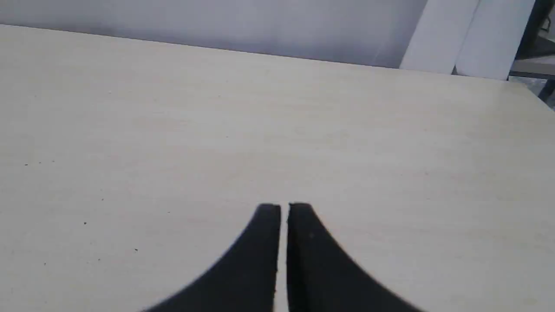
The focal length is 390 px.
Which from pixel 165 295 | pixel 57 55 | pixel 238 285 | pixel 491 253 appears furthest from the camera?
pixel 57 55

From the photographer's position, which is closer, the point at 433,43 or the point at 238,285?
the point at 238,285

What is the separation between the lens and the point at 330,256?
0.084 metres

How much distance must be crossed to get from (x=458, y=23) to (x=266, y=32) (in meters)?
0.343

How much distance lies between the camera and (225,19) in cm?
67.4

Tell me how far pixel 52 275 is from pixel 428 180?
0.377m

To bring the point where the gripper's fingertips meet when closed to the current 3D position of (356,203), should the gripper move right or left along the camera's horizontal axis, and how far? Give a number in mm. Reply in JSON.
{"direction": "right", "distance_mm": 78}

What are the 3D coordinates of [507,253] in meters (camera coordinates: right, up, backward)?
(0.215, -0.101, -0.366)

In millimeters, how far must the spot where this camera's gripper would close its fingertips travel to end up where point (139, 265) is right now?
218

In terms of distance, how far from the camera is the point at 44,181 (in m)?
0.358

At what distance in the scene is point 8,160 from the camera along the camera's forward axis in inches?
14.73

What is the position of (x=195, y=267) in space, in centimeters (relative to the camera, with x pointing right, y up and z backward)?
(-6.5, -9.5, -30.5)

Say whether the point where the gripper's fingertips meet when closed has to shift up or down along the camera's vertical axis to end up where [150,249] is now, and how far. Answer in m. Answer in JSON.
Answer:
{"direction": "down", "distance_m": 0.056}

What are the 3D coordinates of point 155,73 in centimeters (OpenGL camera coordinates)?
(-17.8, 10.6, -56.6)

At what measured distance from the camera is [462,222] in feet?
1.290

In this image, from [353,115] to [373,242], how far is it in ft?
0.771

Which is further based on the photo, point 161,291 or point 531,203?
point 531,203

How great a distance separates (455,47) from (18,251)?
72.2 cm

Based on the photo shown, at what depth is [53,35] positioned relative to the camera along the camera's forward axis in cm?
62.5

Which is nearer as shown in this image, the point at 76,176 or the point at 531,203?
the point at 76,176

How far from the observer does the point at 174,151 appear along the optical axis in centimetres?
42.3

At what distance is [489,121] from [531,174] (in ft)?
0.423

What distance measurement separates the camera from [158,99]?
1.664ft

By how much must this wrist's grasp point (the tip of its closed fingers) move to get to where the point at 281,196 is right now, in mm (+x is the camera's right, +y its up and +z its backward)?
(1, -23, -266)

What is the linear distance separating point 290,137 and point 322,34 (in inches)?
11.72

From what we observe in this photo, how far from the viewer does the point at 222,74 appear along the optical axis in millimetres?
598

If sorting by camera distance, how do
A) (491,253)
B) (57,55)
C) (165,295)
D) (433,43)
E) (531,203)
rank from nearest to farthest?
(165,295), (491,253), (531,203), (57,55), (433,43)
